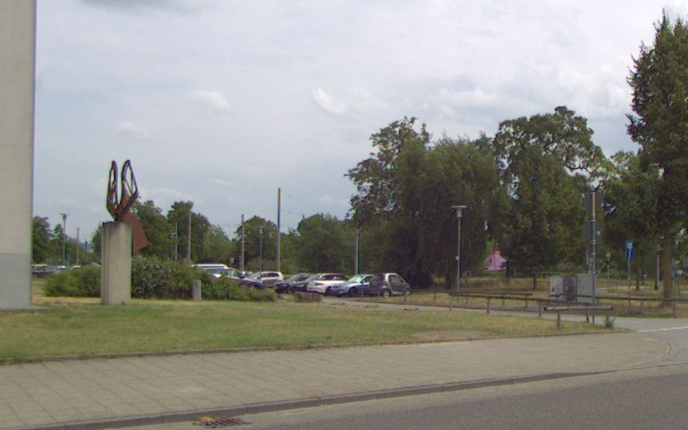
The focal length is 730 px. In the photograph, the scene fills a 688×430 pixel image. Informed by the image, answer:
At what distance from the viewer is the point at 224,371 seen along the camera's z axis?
10.4 m

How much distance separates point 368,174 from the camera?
6174 centimetres

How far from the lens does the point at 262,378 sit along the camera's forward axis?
1000 cm

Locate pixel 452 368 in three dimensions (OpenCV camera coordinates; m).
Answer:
(1.68, 2.27, 11.11)

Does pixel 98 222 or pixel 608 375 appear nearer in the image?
pixel 608 375

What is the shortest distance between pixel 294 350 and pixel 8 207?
1058 cm

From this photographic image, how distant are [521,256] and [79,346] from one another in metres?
39.9

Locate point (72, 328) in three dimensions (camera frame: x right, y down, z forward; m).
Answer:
(-5.35, 2.18, 14.74)

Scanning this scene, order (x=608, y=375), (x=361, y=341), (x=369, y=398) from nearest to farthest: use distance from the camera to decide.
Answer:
(x=369, y=398) → (x=608, y=375) → (x=361, y=341)

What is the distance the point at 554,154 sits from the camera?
54795mm

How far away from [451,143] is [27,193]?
118 feet

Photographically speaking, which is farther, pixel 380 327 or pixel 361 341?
pixel 380 327

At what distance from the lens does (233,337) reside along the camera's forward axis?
43.9ft

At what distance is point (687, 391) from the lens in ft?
31.1

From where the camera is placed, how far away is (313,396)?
9.08 metres

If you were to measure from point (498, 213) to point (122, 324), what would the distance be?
38423mm

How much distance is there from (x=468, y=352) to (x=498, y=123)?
45.3 meters

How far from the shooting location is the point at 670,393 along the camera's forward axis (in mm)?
9190

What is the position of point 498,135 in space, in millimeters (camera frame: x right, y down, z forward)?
(12011, -5900, 57088)

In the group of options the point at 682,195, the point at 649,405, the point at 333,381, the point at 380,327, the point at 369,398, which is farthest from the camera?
the point at 682,195

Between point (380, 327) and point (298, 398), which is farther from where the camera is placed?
point (380, 327)

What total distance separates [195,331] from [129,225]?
32.9 feet

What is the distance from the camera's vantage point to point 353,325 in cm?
1608
